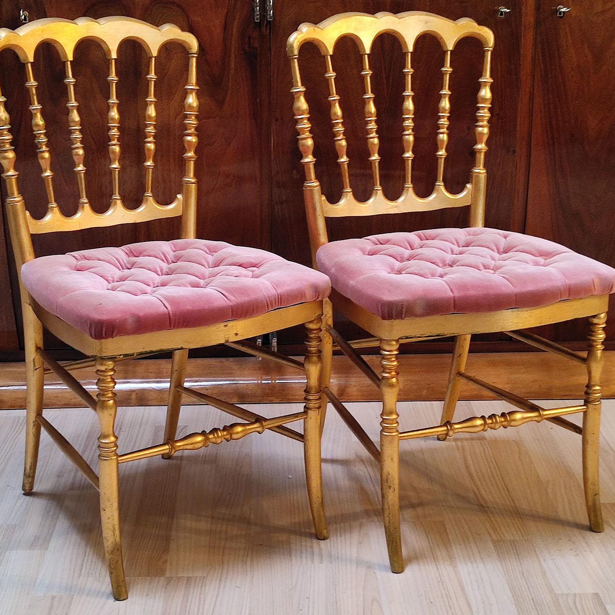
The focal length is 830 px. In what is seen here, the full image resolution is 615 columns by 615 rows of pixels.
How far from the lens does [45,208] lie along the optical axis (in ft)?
5.85

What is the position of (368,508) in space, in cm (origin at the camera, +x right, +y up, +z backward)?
(11, -36, -149)

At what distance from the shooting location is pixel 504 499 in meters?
1.52

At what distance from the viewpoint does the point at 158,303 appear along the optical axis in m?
1.15

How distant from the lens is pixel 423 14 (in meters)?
1.50

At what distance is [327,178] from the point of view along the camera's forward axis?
180 cm

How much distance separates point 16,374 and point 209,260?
0.73 meters

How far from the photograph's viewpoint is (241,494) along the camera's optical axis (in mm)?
1536

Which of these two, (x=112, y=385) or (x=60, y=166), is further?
(x=60, y=166)

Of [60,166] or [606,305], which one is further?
[60,166]

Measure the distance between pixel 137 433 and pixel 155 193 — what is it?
1.70 feet

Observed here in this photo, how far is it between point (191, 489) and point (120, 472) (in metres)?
0.16

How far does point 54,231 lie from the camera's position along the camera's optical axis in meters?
1.47

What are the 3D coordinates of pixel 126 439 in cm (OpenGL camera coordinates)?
(-38, -28, -173)

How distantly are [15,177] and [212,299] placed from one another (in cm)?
45

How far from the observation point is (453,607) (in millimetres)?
1232

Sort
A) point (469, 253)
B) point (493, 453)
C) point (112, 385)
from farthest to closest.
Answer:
point (493, 453)
point (469, 253)
point (112, 385)

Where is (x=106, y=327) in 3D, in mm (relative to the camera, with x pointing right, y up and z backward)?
(-272, -27, -1111)

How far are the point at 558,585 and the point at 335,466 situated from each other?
19.4 inches

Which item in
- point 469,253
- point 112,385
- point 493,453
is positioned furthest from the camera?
point 493,453

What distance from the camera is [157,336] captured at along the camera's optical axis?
1.15 metres

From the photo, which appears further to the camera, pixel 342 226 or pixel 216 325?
pixel 342 226

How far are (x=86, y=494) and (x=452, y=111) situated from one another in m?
1.08
